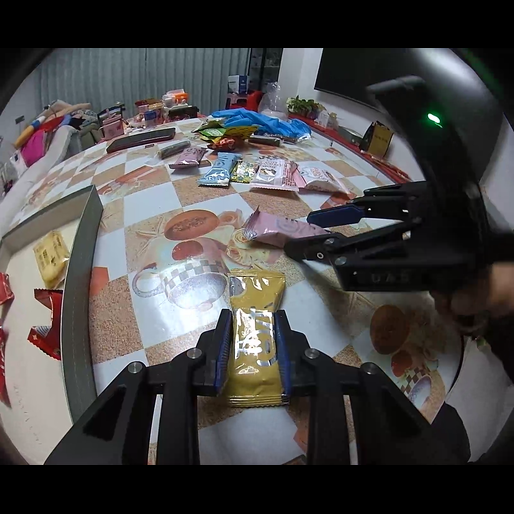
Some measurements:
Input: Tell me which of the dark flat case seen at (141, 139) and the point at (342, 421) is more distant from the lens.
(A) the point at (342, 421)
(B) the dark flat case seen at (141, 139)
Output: (B)
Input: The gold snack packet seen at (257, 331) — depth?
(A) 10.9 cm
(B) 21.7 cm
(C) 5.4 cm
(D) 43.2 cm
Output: (A)
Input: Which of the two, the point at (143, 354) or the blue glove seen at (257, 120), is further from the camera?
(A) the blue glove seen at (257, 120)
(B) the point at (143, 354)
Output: (A)
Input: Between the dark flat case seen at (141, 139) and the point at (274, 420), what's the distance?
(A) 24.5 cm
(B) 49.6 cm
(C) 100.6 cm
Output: (B)
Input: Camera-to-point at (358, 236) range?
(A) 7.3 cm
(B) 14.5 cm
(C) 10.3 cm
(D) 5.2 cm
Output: (C)
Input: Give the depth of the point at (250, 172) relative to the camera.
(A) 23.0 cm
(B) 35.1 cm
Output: (A)
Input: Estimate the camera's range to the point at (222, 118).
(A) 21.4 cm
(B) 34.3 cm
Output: (B)
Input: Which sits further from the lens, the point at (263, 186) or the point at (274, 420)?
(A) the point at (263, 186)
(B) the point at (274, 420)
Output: (A)
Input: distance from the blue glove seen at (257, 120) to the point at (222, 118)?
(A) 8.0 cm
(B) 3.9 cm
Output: (A)
